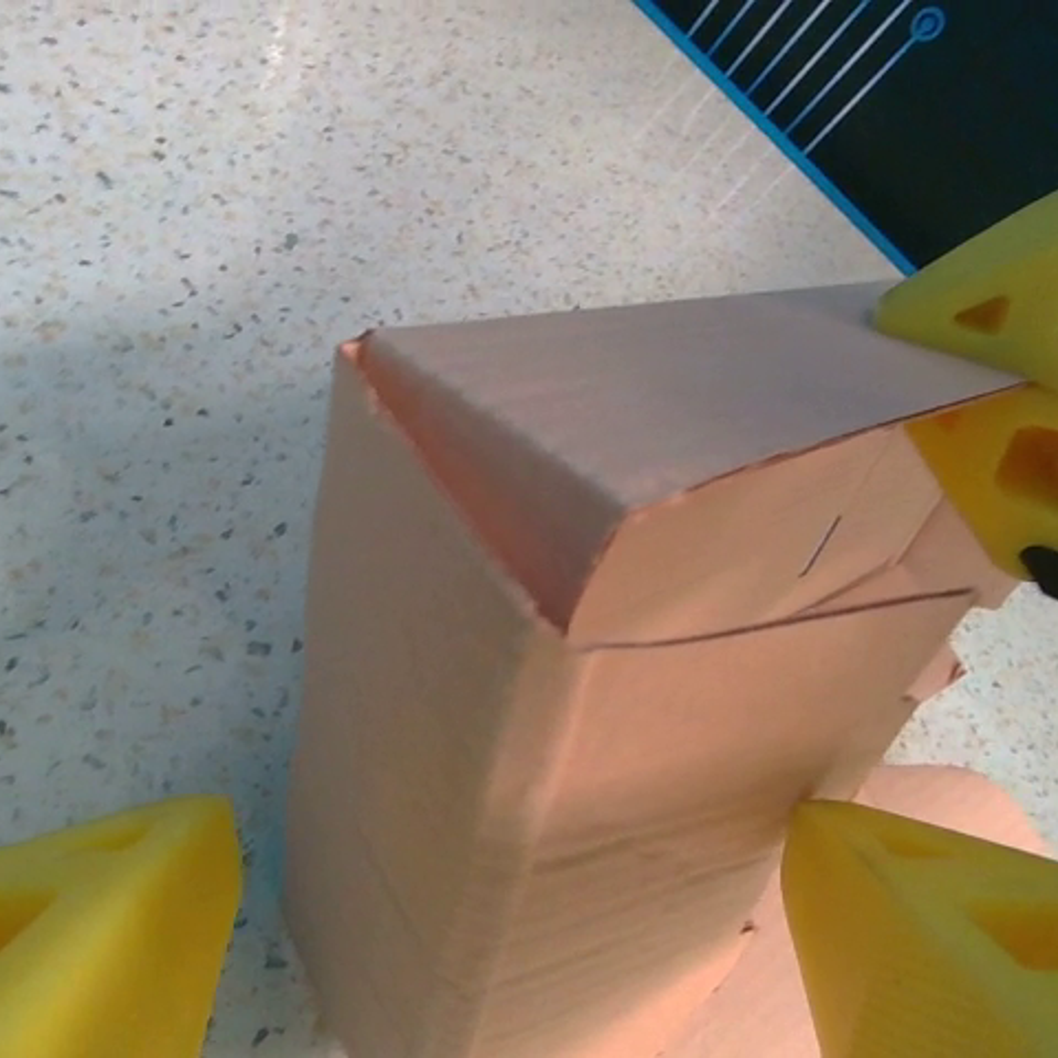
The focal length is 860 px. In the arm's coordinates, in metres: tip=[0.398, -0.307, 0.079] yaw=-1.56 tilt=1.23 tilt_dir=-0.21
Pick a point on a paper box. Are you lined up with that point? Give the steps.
Paper box: pixel (646, 571)
Where the gripper would land if lowered straight down: (509, 843)
Gap right in the image ≈ -0.013 m (measured in the arm's xy plane; from this camera angle, the point appears right of the landing spot)
Gap up in the image ≈ 0.006 m
Image right, in the arm's axes = (cos(yaw), sin(yaw)) = (cos(-1.56), sin(-1.56)) = (0.011, -1.000)
Image up, in the arm's axes = (-sin(yaw), cos(yaw)) = (1.000, 0.011)
Move = gap right × image right + gap up × image up = -0.013 × (0.011, -1.000) + 0.006 × (1.000, 0.011) = (0.006, 0.013) m
Goal = tip + move = (0.398, -0.307) + (0.006, 0.013) = (0.404, -0.294) m
Length of the move = √(0.006² + 0.013²) = 0.014 m
Lined up (within 0.02 m)? 0.014 < 0.02, so yes
